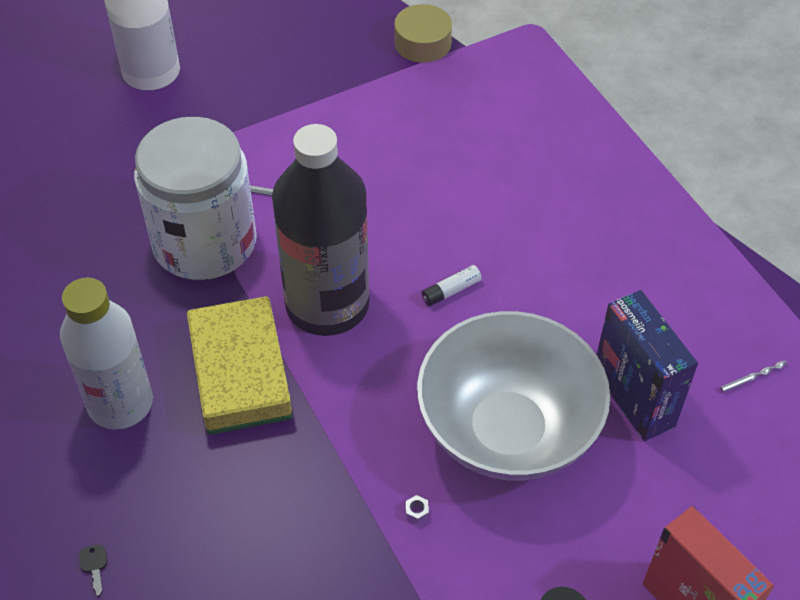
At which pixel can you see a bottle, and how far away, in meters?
(104, 356), 0.879 meters

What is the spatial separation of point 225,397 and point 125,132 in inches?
12.69

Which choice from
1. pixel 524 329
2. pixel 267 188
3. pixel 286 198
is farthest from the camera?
pixel 267 188

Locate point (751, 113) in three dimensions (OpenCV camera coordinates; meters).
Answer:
(0.588, -0.312, 2.103)

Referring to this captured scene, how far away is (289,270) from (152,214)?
12.1 cm

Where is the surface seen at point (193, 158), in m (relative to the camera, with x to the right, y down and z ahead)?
(-0.159, -0.109, 0.970)

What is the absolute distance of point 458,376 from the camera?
3.163 feet

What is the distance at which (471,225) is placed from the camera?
107.4cm

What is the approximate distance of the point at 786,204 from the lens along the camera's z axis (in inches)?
78.18

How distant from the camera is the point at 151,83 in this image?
116.4 cm

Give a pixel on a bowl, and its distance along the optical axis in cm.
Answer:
[513, 395], 96.9 cm

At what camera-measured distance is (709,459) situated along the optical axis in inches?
37.06

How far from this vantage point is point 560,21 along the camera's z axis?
223.6 centimetres

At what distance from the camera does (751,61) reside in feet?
7.144

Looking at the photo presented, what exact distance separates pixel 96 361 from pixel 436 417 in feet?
0.819

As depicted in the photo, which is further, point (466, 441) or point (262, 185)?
point (262, 185)

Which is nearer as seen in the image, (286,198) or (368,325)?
(286,198)

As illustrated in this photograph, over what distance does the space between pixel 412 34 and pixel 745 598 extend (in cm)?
62.2

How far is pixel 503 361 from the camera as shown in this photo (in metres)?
0.975
